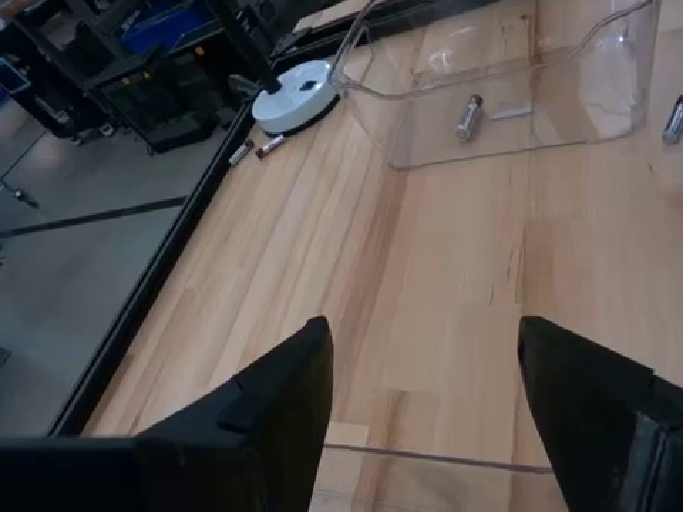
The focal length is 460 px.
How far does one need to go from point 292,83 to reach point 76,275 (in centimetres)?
247.8

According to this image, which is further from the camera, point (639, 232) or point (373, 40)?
point (373, 40)

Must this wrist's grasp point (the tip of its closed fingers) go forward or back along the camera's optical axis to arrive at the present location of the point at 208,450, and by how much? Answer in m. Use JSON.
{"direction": "back", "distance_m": 0.059}

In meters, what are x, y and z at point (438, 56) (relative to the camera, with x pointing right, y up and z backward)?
(0.118, 0.241, -0.548)

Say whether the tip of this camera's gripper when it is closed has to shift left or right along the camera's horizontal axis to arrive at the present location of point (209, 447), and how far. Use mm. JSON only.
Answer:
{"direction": "left", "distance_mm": 33}

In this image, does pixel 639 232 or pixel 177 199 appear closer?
pixel 639 232

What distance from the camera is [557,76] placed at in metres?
0.315

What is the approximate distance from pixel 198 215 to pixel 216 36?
83.04 inches

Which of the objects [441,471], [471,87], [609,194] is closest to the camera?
[441,471]

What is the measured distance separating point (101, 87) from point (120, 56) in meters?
0.381

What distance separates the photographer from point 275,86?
63.8cm

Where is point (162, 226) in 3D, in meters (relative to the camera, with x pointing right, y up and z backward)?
(-0.944, 0.154, -2.528)

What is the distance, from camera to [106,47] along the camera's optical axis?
10.693ft

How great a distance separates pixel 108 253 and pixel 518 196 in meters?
2.666

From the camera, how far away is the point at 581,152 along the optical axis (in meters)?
0.357

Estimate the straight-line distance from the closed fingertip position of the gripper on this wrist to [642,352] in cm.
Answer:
21.0

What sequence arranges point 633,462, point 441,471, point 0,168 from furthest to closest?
point 0,168 → point 441,471 → point 633,462

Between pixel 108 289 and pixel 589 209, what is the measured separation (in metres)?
2.469

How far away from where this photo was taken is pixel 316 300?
0.398 meters

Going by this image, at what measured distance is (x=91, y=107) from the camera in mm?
3769

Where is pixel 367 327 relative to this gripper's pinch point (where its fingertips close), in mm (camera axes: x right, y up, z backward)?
(2, -35, -246)

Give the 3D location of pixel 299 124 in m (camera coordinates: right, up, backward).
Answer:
(-0.052, 0.167, -0.591)

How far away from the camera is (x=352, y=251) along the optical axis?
41.5 centimetres

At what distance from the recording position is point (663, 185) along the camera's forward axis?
0.996 feet

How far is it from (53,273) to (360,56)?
2918 millimetres

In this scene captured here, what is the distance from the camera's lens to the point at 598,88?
316mm
